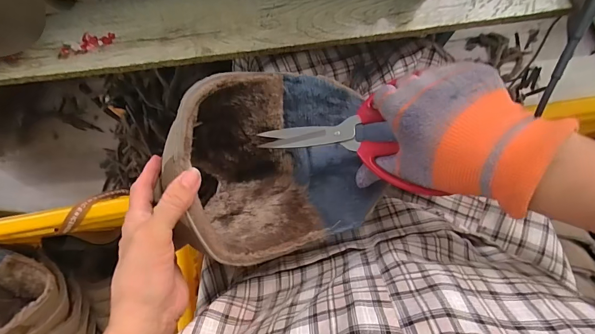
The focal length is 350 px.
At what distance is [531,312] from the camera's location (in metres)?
0.20

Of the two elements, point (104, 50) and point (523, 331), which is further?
point (104, 50)

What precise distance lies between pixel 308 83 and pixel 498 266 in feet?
0.72

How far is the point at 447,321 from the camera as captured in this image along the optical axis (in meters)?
0.19

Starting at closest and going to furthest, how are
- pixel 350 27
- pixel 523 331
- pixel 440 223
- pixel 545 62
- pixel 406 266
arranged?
1. pixel 523 331
2. pixel 406 266
3. pixel 440 223
4. pixel 350 27
5. pixel 545 62

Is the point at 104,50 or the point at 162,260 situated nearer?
the point at 162,260

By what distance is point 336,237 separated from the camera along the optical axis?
34.1 cm

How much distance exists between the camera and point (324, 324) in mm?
202

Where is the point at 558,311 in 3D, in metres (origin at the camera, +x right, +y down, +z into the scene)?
(0.154, 0.085, 0.206)

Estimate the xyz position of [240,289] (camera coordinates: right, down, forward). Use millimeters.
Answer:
(-51, 109, 313)

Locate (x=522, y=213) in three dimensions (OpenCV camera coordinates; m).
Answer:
(0.145, 0.030, 0.225)

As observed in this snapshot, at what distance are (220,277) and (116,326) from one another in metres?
0.14

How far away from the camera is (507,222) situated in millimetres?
358

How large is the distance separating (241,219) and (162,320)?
0.359ft

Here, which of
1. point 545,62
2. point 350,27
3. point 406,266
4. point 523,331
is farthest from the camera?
point 545,62

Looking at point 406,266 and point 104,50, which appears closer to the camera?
point 406,266

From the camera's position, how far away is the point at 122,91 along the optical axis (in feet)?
2.47

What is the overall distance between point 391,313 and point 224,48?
1.013ft

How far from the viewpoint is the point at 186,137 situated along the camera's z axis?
0.29 m

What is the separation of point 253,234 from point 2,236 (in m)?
0.51

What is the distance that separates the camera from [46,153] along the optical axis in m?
0.98

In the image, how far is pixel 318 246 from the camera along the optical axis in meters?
0.34

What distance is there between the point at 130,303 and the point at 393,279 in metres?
0.18
